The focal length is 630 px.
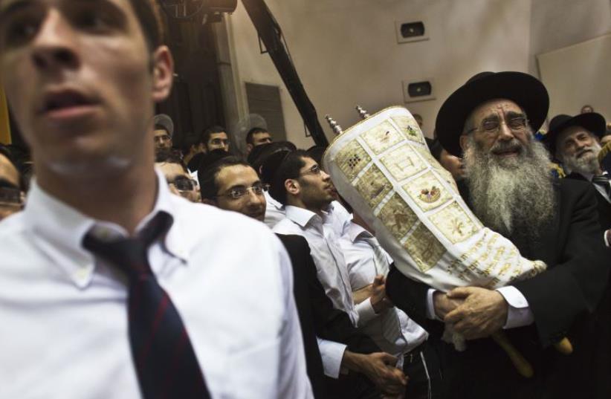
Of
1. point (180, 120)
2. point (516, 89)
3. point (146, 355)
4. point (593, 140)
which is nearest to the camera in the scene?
point (146, 355)

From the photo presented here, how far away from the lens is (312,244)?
285 cm

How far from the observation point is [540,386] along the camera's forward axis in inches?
81.6

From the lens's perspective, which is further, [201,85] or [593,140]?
[201,85]

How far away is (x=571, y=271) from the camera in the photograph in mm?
1994

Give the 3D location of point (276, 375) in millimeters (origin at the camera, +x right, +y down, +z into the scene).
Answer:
(-51, 311, 1119)

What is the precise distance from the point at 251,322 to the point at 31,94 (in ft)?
1.66

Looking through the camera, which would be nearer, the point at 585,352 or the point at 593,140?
the point at 585,352

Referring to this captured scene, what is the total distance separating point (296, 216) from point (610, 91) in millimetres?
7310

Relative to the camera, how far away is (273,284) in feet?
3.82

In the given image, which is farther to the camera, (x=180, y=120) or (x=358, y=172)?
(x=180, y=120)

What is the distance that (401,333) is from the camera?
3.10 m

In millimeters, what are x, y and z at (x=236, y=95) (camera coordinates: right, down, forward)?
(-935, -1416, 8625)

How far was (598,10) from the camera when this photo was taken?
923cm

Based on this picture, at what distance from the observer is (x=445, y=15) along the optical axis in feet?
32.4

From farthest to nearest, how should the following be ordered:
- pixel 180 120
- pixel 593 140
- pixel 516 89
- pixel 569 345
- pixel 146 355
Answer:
pixel 180 120 → pixel 593 140 → pixel 516 89 → pixel 569 345 → pixel 146 355

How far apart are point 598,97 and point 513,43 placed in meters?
1.63

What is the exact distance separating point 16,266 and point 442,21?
973cm

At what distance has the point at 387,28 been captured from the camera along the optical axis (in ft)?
32.3

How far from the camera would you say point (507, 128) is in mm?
2447

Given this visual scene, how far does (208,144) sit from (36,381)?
471 cm

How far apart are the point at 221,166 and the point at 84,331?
2.14 metres

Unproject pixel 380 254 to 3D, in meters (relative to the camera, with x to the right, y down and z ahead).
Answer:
(0.39, 0.29, 3.32)
